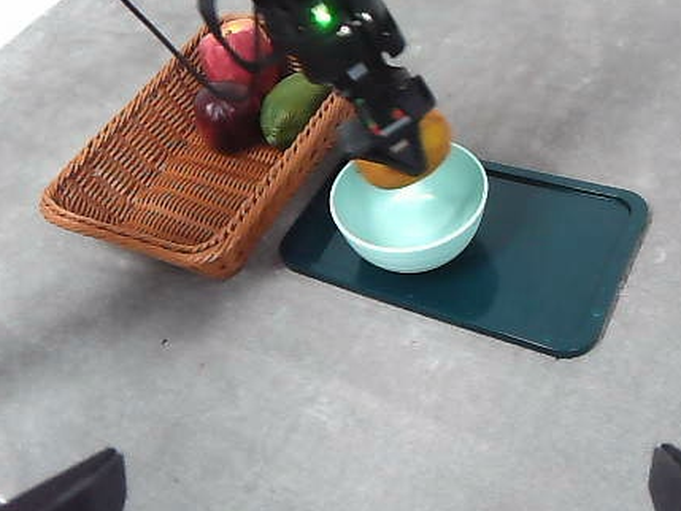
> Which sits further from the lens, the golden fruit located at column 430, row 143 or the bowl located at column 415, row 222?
bowl
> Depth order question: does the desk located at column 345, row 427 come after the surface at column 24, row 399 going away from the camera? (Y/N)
N
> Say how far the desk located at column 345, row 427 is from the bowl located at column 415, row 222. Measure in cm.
17.7
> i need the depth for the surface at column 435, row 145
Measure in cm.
49.5
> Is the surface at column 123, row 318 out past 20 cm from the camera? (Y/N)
Y
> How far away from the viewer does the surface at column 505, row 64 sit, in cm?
70.8
